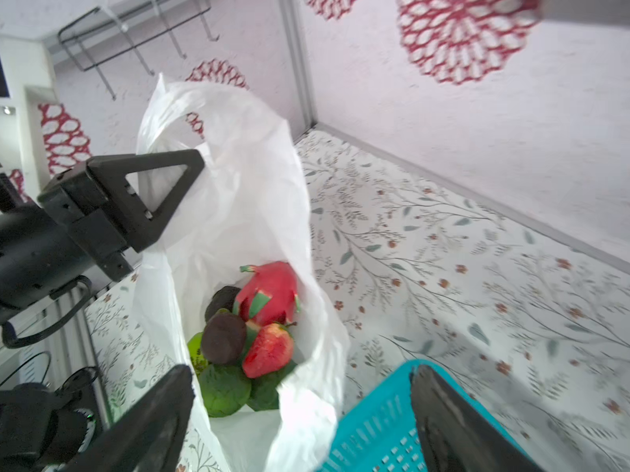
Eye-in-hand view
Operator: Is the strawberry at pixel (269, 351) farther than 0.5m from the gripper's fingertips by straight-line distance?
Robot: no
Operator: Need to move the gripper toward the red-pink dragon fruit at pixel (269, 294) — which way sideways should it go?
Robot: left
Operator: Would the fingertips undershoot the level of the red-pink dragon fruit at pixel (269, 294) were the gripper moved 0.38m forward along its axis?
Robot: no
